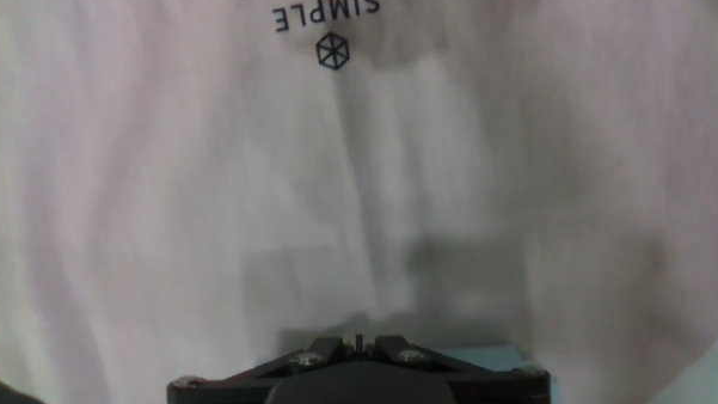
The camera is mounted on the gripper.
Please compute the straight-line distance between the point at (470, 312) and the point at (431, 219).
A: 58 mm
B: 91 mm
A: 58 mm
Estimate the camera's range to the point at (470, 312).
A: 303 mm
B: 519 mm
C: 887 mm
A: 303 mm
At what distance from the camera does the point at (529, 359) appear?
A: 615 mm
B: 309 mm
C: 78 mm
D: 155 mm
B: 309 mm
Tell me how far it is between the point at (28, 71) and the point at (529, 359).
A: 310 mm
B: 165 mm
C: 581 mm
A: 310 mm
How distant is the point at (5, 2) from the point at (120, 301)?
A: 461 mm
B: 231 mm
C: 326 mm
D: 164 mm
D: 164 mm
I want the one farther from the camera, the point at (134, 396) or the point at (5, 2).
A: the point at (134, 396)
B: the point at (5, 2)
A: the point at (134, 396)
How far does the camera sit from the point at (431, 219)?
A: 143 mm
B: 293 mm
B: 293 mm
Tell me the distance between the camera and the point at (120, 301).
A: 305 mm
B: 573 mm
A: 305 mm
